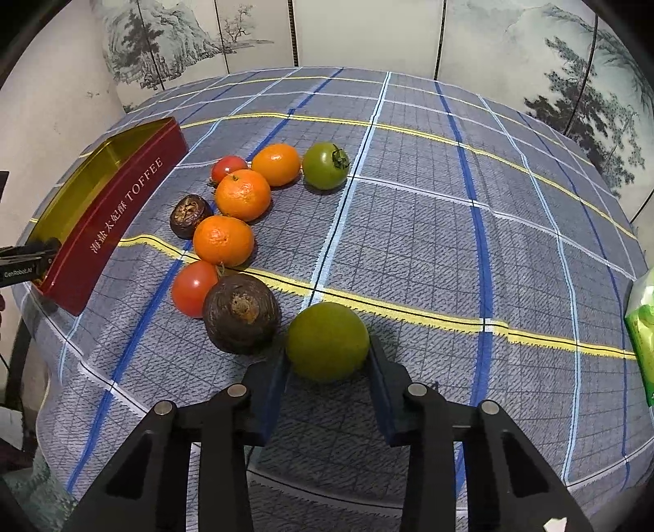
Q: Answer this for the image: point (194, 368) closer to the camera than point (317, 184)?
(a) Yes
(b) No
A: a
Q: how far away is point (349, 481) from the camera in this shot
(a) 44mm
(b) 187mm
(c) 91mm
A: c
Q: Order point (133, 298) and point (417, 109) by distance to the camera: which is closest?
(a) point (133, 298)
(b) point (417, 109)
A: a
